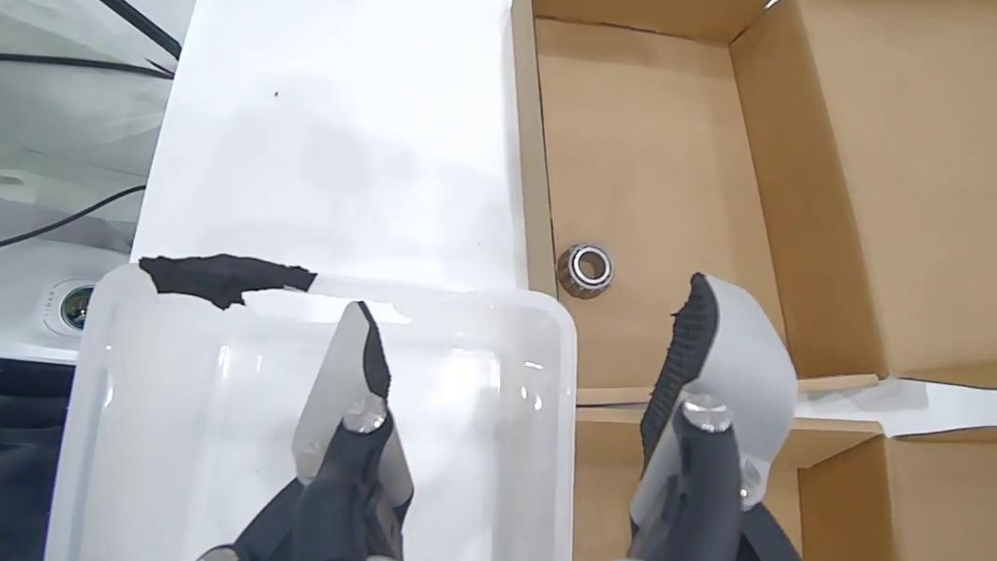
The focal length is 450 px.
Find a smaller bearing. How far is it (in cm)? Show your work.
Position in the image: (584, 267)
Edges: (565, 251), (604, 290)
Span in the image = sqrt((604 - 565)^2 + (290 - 251)^2) = 55 px
Real span ≈ 3.7 cm
Distance = focal length * real span / span in the image = 450 * 3.7 / 55 = 30.3 cm
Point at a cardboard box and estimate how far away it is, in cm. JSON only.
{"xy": [897, 151], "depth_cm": 29.9}
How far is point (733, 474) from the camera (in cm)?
7.5
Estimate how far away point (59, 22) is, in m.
0.33
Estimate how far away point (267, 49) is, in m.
0.30
